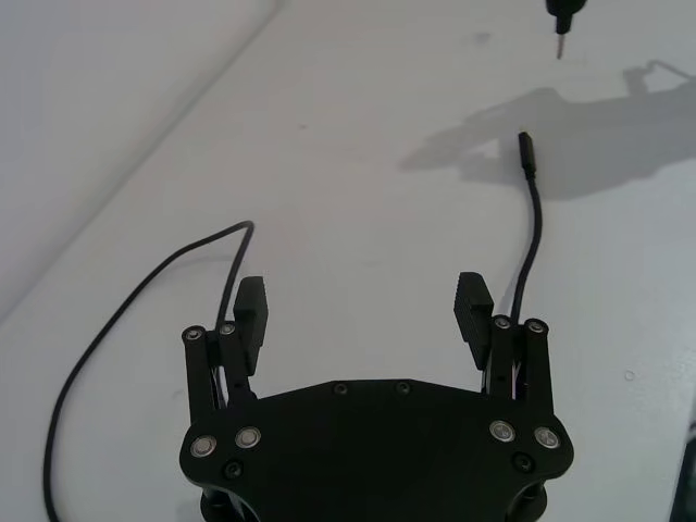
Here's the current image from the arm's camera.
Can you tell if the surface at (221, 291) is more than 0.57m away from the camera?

no

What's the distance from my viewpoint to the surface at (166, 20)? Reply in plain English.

The depth of the surface at (166, 20) is 0.457m.

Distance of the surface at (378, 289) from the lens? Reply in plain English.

The distance from the camera to the surface at (378, 289) comes out to 0.281m.

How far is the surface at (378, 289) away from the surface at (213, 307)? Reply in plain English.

A straight line from the surface at (378, 289) to the surface at (213, 307) would be 0.128m long.

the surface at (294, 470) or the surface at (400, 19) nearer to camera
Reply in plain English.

Of the surface at (294, 470) and the surface at (400, 19), the camera is closer to the surface at (294, 470).

